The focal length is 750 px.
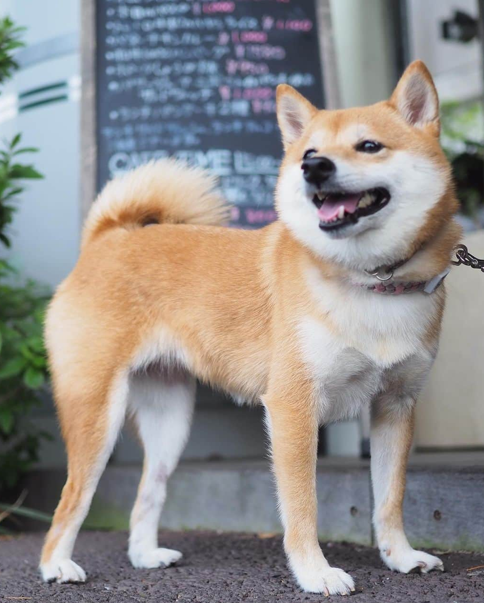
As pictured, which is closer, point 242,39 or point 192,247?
point 192,247

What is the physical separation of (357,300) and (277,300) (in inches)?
11.7

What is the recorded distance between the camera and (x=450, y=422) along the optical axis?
389cm

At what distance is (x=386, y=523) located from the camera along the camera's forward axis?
93.2 inches

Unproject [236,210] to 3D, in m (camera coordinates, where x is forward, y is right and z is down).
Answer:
(3.94, -0.03, -0.48)

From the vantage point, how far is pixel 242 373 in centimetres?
250

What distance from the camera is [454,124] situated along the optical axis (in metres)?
5.89

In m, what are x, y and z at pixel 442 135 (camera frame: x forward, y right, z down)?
(5.64, 1.50, -1.24)

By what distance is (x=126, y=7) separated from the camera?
13.4 ft

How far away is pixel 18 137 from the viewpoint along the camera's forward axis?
11.3 ft

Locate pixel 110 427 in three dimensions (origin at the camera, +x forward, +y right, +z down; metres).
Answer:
(2.51, -0.44, 0.42)

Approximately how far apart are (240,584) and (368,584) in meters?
0.39

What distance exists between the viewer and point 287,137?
8.12ft

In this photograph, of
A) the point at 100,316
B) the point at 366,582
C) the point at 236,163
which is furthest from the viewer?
the point at 236,163

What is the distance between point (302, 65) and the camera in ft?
13.4

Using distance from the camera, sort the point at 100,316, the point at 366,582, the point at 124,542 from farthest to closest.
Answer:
the point at 124,542 > the point at 100,316 > the point at 366,582

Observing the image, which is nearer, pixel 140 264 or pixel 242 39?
pixel 140 264

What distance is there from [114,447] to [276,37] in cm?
254

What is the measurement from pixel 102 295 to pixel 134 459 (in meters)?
1.85

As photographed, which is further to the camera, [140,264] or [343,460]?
[343,460]

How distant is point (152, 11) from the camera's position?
4.10m

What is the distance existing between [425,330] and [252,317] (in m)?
0.57

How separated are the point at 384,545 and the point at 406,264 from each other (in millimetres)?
897
